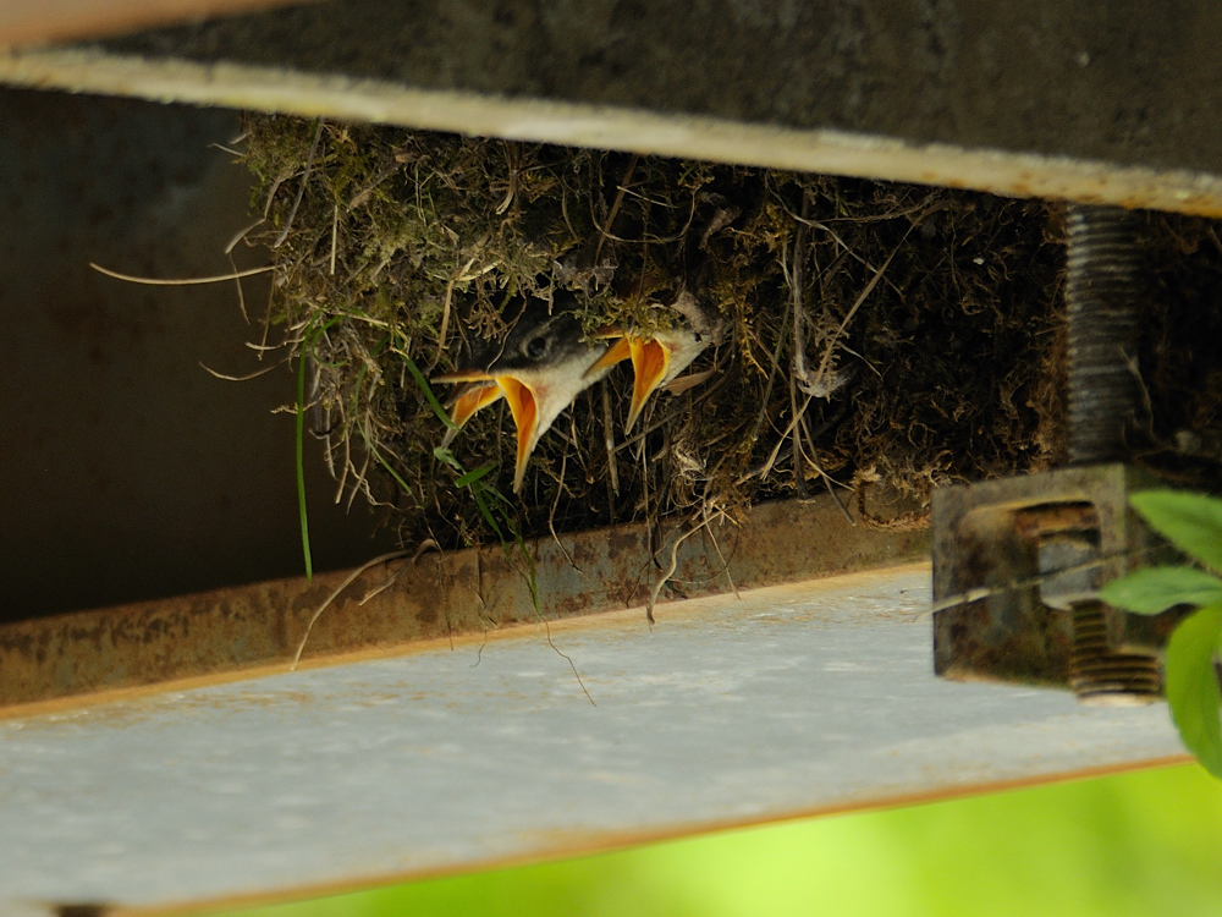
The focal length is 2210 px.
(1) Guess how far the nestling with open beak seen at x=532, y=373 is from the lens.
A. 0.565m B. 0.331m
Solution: A.
